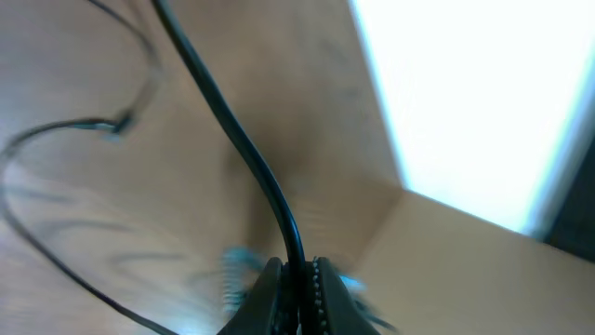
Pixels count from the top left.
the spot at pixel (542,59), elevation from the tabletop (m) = 0.30
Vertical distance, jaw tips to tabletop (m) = 0.34
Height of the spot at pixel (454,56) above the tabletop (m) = 0.17
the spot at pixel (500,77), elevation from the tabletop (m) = 0.25
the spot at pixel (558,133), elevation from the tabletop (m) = 0.35
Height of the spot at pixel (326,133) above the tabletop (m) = 0.00
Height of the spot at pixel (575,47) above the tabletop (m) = 0.33
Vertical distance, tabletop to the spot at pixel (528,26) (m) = 0.28
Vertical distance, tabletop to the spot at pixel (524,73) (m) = 0.28
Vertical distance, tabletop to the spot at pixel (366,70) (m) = 0.00
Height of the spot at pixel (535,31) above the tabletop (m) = 0.28
